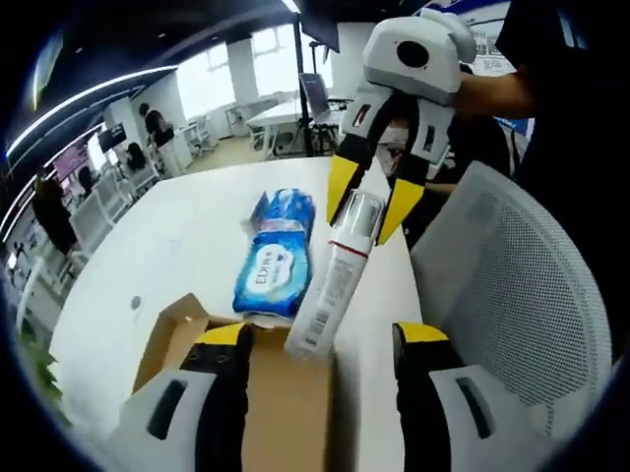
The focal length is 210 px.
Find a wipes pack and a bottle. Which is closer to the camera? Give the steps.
Wipes pack: at (274, 277), depth ≈ 32.7 cm
Bottle: at (357, 225), depth ≈ 12.9 cm
Comparison: 12.9 < 32.7
Answer: bottle
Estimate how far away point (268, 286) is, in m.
0.32
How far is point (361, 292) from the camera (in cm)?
33.3
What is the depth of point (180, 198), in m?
0.68
